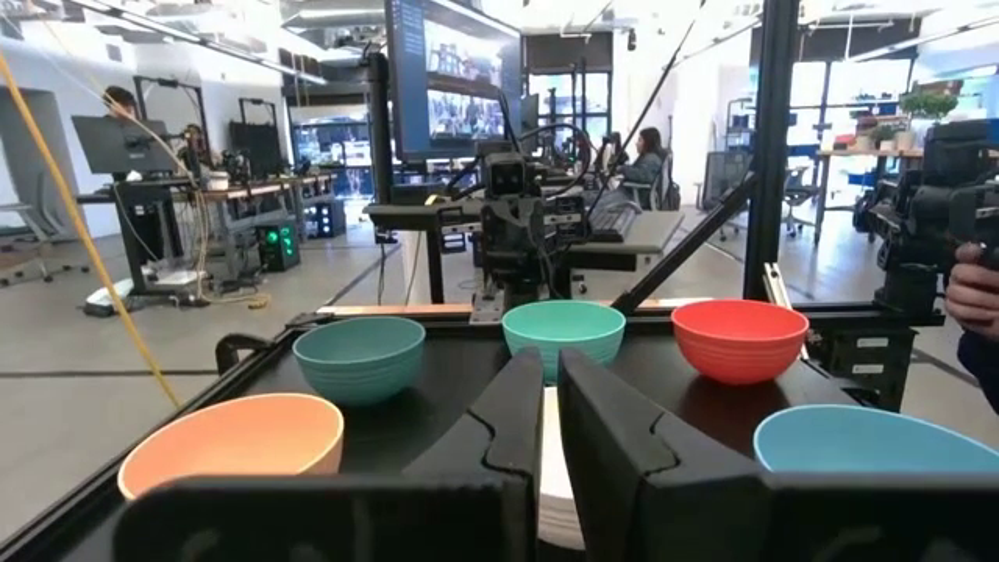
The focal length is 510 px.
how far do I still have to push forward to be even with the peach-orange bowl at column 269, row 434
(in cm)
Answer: 27.2 centimeters.
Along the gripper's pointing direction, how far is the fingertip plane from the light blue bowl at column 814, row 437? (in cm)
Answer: 23.0 centimeters.
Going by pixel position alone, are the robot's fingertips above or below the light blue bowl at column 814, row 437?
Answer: Above.
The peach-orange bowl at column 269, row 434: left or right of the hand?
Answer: Left.
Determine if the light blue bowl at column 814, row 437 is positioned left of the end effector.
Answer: No.
